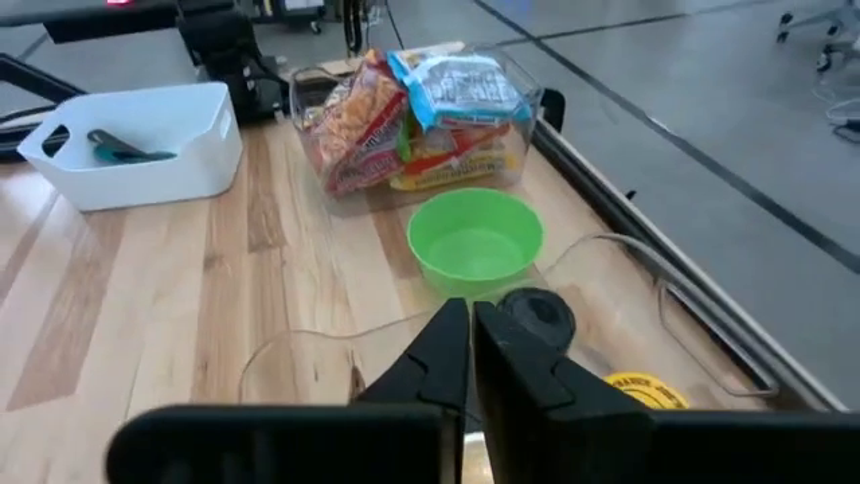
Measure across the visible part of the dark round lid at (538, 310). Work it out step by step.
Actual size: about 4.1 cm
Edge pixels: (511, 291), (573, 334)
Apparent size = sqrt((573 - 511)^2 + (334 - 291)^2) = 75 px
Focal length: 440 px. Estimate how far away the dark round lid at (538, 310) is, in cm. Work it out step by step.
Depth = focal length * actual size / apparent size = 440 * 4.1 / 75 = 24.1 cm
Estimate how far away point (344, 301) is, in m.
0.390
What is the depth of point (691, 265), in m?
0.388
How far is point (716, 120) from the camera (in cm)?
229.5
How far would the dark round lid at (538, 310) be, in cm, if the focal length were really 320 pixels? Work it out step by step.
Depth = focal length * actual size / apparent size = 320 * 4.1 / 75 = 17.5 cm
